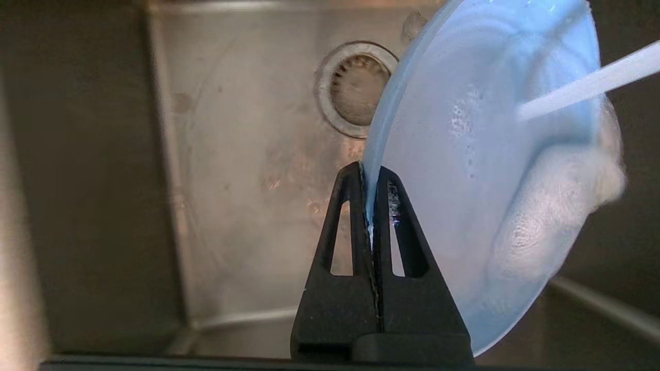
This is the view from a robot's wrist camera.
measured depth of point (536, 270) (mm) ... 200
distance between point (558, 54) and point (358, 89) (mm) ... 187
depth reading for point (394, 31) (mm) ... 339
